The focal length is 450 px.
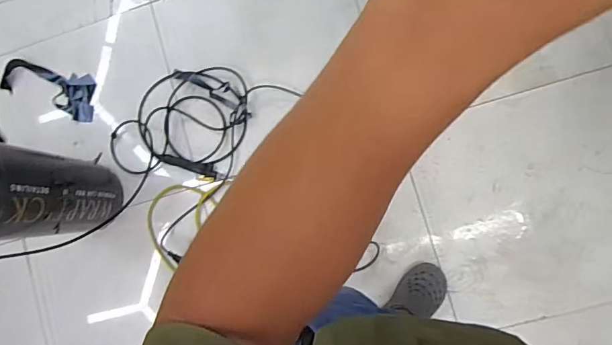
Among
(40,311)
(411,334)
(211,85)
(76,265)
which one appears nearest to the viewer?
(411,334)

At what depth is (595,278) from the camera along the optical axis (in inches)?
51.70

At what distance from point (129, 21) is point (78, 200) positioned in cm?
63.7

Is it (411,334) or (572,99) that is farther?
(572,99)

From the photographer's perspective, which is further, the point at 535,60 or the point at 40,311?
the point at 40,311

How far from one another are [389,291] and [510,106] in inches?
24.66

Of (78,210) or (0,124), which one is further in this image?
(0,124)

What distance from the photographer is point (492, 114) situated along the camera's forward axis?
135.2 centimetres

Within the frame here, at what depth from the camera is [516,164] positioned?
4.447 ft

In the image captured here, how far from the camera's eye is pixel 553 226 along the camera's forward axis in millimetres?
1338

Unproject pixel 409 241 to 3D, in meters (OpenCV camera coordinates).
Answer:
(0.289, 0.198, 1.331)

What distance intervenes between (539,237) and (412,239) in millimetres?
342

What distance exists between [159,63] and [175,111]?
0.603 ft

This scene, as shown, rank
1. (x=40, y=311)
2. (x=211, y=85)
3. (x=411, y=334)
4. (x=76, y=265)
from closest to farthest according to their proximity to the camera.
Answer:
(x=411, y=334)
(x=211, y=85)
(x=76, y=265)
(x=40, y=311)

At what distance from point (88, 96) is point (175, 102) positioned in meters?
0.305

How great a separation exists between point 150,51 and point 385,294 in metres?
1.038

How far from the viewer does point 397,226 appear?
1.324 meters

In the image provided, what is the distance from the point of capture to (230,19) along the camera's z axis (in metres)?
1.464

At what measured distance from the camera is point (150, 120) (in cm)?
129.1

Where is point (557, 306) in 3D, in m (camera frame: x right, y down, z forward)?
(0.681, 0.368, 1.322)

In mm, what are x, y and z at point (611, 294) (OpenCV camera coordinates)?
(803, 325, 1302)

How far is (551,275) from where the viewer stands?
1.332 meters

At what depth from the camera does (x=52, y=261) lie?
4.516 feet
